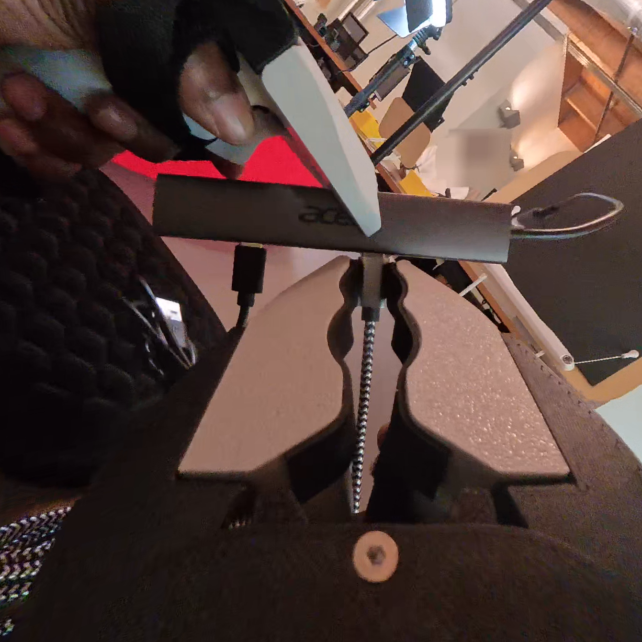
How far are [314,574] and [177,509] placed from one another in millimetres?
25

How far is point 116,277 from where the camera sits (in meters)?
0.211

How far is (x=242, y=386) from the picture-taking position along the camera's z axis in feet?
0.275

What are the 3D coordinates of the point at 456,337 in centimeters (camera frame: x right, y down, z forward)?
(3.3, 0.3, 9.0)

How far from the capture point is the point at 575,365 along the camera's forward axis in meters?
0.494

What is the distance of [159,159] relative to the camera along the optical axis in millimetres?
142

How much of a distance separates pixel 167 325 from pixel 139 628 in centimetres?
18.1

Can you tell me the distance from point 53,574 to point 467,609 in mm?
54

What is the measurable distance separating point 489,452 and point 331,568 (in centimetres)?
3.2

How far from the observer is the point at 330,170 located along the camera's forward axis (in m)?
0.113

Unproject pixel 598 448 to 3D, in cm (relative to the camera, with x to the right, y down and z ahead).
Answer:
(4.9, 2.2, 6.4)

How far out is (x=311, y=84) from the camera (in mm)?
103

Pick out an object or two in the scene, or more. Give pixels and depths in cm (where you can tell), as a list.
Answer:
- black usb-c plug (249, 269): 15.4 cm
- black-and-white braided cable (365, 378)

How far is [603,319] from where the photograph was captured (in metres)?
0.488

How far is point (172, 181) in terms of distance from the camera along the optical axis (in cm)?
14.1
